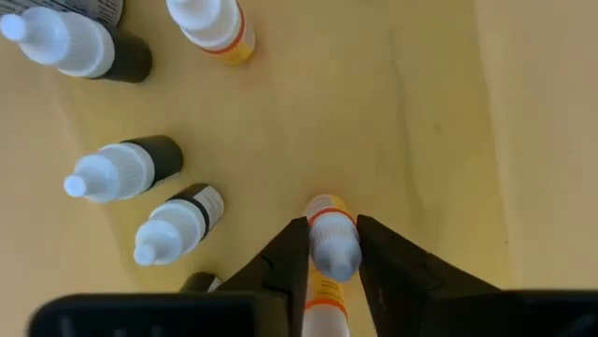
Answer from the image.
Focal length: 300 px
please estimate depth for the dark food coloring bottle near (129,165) 0.09 m
